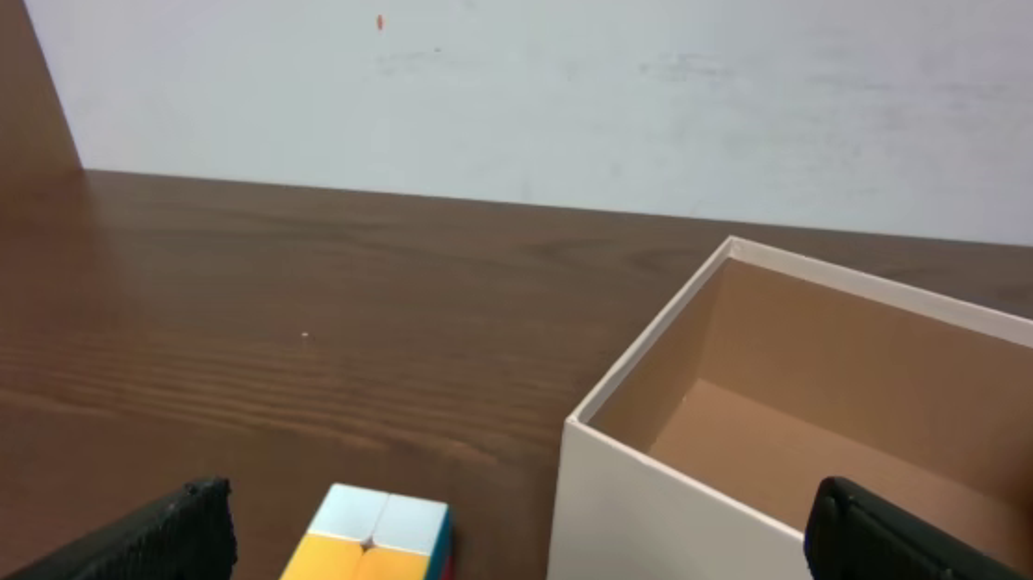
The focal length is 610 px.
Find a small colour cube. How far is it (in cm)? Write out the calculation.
Pixel: (366, 577)
Endpoints: (292, 556), (449, 556)
Size in the image = 449 - 292 = 157 px
Real size: about 5.8 cm
Depth = focal length * real size / size in the image = 610 * 5.8 / 157 = 22.5 cm
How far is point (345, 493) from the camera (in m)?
0.239
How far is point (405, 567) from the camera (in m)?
0.213
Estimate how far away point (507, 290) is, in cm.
47.6
